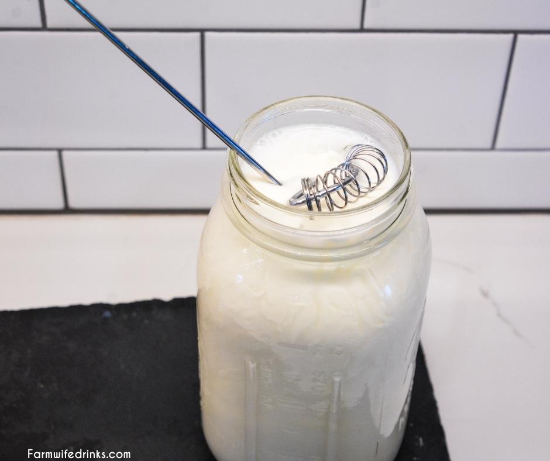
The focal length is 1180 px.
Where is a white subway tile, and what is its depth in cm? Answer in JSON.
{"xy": [367, 74], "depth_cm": 68.9}
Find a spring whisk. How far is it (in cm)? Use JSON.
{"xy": [344, 180], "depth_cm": 51.8}
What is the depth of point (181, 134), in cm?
71.2
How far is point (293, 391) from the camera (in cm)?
53.2
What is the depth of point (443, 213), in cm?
76.7
